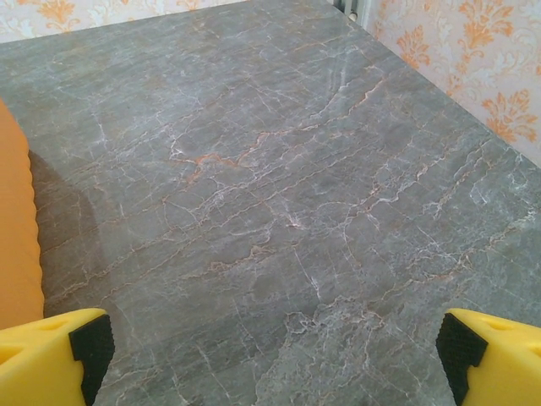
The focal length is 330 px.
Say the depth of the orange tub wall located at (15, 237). Close to 6.2 inches.
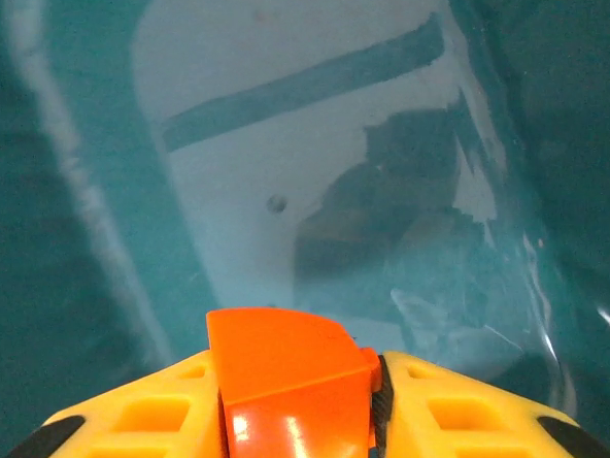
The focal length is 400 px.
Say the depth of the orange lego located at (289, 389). Close to 2.7 inches.
